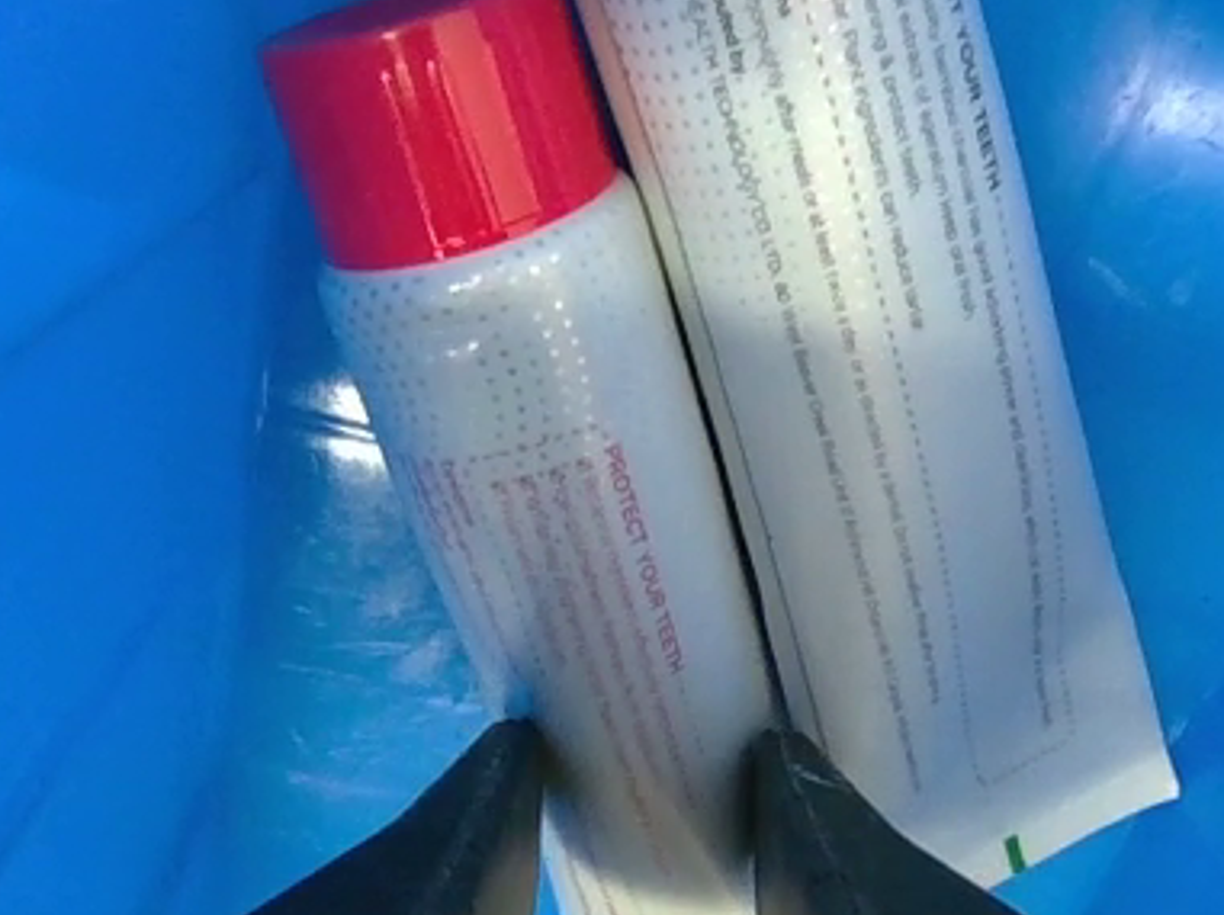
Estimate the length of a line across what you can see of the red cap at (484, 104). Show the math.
Real size ≈ 2.6 cm
Edge pixels: (298, 166), (585, 71)
Apparent size = √((585 - 298)² + (166 - 71)²) = 302 px
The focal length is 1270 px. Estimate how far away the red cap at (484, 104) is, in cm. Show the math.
Distance = focal length × real size / apparent size = 1270 × 2.6 / 302 = 10.9 cm
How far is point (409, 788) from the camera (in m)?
0.169
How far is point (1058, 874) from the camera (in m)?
0.181
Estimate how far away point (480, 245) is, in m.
0.109
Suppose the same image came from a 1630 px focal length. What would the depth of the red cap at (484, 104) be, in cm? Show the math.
Distance = focal length × real size / apparent size = 1630 × 2.6 / 302 = 14.0 cm
